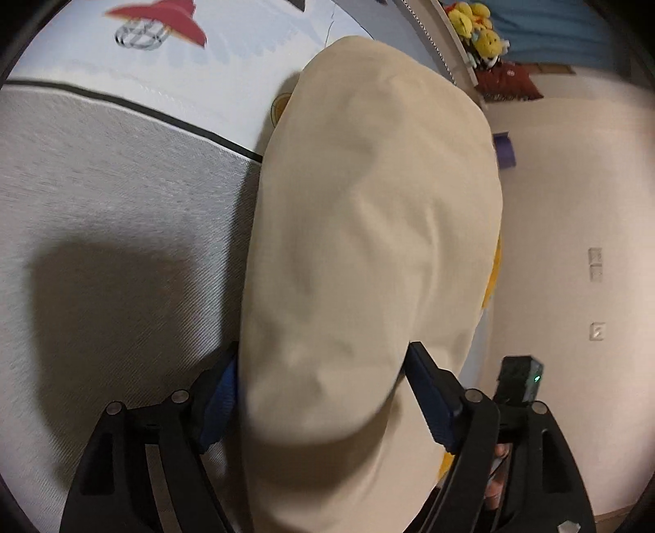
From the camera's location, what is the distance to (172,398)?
70 mm

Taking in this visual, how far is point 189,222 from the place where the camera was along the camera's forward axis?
0.099 metres

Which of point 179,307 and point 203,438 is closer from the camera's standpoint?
point 203,438

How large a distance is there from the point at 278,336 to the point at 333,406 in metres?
0.033

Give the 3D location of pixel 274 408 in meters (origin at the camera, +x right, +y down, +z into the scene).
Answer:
(-0.020, 0.051, 0.087)

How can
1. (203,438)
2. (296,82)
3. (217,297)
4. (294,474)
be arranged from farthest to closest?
1. (296,82)
2. (217,297)
3. (294,474)
4. (203,438)

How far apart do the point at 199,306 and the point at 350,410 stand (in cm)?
7.7

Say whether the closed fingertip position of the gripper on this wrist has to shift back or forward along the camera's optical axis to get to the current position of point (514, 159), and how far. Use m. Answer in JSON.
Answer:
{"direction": "forward", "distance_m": 0.831}

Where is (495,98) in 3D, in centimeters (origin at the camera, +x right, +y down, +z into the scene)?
(91.3, -96.1, 85.8)

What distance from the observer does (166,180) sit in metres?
0.088

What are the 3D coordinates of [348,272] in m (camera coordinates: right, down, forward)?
(0.008, -0.002, 0.090)

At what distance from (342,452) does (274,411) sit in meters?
0.034

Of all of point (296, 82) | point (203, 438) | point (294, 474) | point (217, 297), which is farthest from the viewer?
point (296, 82)

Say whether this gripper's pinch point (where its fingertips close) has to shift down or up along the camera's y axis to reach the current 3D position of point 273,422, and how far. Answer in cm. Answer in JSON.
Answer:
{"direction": "down", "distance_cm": 2.2}

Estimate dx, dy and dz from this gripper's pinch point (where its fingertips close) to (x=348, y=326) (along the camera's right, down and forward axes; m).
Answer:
(0.008, -0.017, -0.041)

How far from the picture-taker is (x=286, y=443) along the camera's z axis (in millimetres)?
84

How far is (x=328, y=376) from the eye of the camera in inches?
3.37

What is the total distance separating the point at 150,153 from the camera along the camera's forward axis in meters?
0.079

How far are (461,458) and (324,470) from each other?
2.45 inches

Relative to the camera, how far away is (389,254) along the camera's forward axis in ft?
0.308

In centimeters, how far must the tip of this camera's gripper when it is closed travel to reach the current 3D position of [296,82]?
18.0

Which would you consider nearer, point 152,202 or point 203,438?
point 203,438

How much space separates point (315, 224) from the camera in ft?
0.302

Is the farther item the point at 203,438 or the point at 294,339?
the point at 294,339

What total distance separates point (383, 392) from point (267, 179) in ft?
0.339

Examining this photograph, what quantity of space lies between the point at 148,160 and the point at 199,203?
3.3cm

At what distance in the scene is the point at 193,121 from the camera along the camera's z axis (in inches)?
3.68
